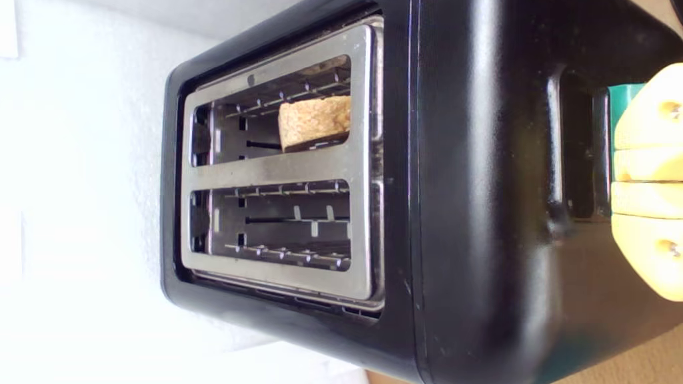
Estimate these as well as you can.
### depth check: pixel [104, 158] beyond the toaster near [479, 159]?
Yes.

